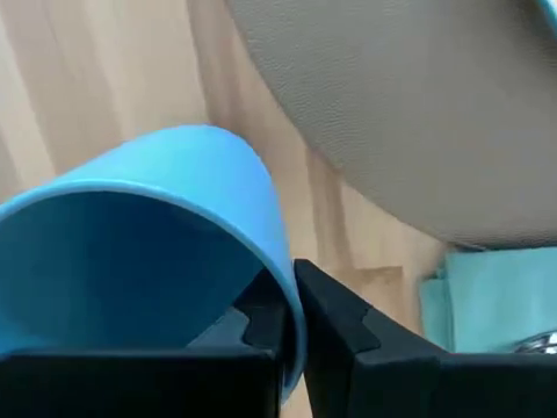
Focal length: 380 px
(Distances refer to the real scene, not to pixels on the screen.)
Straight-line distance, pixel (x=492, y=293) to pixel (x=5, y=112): 25.3 centimeters.
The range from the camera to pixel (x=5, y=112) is 17.9 centimeters.
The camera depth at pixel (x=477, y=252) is 18.4 centimeters.
